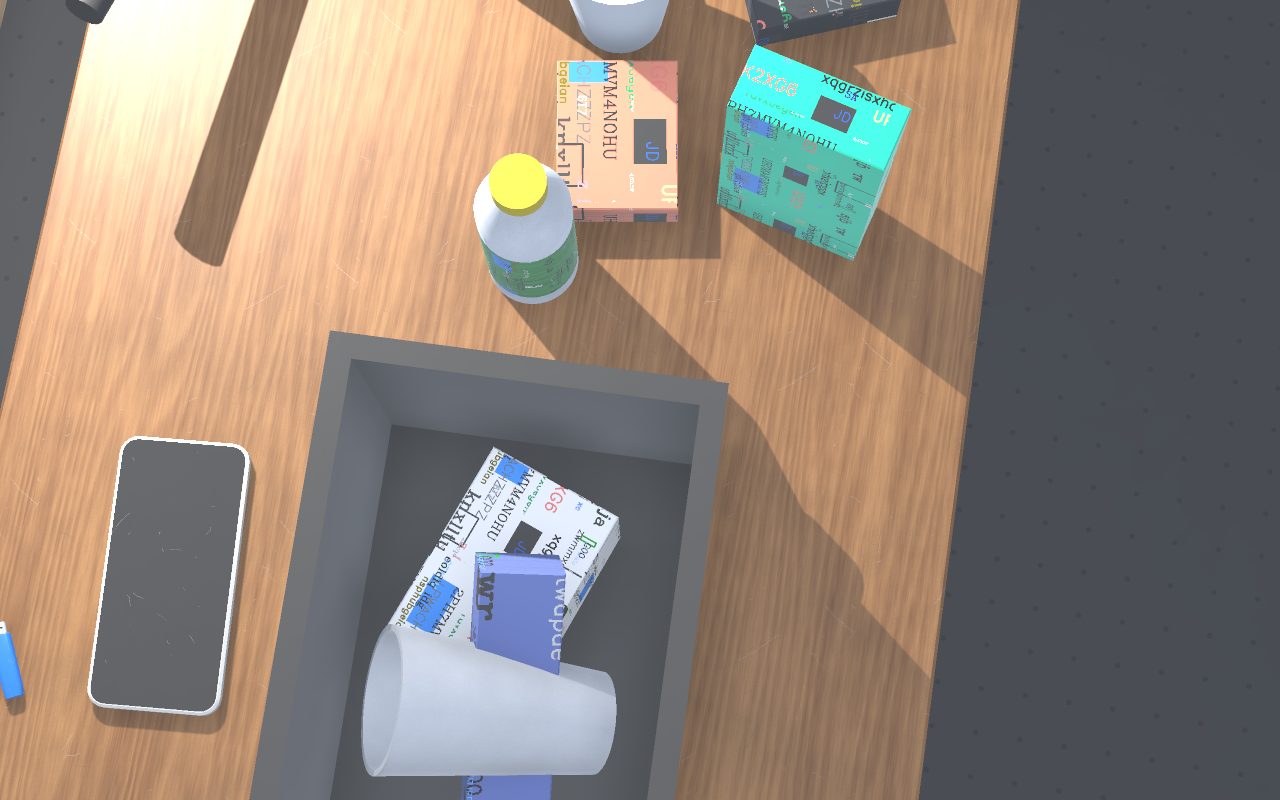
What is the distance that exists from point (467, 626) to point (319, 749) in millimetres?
101

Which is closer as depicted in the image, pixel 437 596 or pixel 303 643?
pixel 303 643

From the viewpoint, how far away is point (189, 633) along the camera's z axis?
1169mm

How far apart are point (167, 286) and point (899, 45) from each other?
0.456m

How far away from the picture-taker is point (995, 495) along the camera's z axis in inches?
73.69

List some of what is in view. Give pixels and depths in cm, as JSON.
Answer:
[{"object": "cup", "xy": [479, 712], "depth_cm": 101.8}]

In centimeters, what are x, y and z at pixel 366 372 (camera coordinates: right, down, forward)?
(-13.9, -1.4, 106.4)

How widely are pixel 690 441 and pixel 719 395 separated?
99 millimetres

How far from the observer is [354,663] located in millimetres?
1171

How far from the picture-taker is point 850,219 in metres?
1.151

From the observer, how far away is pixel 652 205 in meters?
1.201

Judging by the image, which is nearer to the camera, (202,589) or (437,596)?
(437,596)

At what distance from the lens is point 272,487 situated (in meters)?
1.195

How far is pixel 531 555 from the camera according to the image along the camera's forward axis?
3.514 feet

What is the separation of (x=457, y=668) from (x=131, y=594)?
25.0cm

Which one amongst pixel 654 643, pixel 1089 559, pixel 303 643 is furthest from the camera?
pixel 1089 559

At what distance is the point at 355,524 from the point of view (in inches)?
43.98

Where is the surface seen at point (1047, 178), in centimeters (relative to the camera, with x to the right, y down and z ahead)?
(37.7, -20.5, 193.3)
